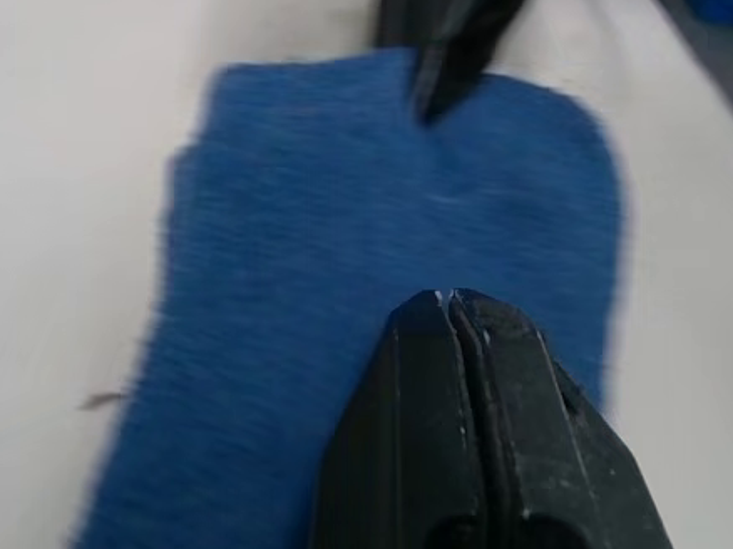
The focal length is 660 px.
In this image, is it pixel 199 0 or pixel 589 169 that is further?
pixel 199 0

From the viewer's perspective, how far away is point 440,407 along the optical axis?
65mm

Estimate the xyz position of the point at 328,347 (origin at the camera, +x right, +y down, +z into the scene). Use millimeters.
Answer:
(-5, 10, 97)

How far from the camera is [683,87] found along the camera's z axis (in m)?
0.215

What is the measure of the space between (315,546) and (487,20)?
0.396 feet

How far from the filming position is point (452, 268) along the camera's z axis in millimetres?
115

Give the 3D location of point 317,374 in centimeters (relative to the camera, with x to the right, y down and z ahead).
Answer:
(-0.7, 1.4, 9.4)

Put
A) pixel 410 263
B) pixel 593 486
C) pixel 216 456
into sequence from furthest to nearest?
pixel 410 263
pixel 216 456
pixel 593 486

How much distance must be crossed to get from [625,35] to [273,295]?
19.7cm

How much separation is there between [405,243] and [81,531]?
0.213ft

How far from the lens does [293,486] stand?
8.3 centimetres

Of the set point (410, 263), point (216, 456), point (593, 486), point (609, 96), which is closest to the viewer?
point (593, 486)

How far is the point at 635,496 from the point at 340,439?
28mm

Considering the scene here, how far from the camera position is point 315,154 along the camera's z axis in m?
0.116

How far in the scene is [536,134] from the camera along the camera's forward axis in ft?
0.453

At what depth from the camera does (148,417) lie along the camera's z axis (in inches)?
3.57

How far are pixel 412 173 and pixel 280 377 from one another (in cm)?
5.1

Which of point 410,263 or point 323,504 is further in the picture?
point 410,263

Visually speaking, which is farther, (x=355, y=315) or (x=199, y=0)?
(x=199, y=0)

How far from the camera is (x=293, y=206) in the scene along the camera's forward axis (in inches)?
4.29

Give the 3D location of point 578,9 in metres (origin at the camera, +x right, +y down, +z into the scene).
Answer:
(0.081, -0.102, 0.249)

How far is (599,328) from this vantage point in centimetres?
11.7

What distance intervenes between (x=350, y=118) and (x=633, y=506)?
84mm
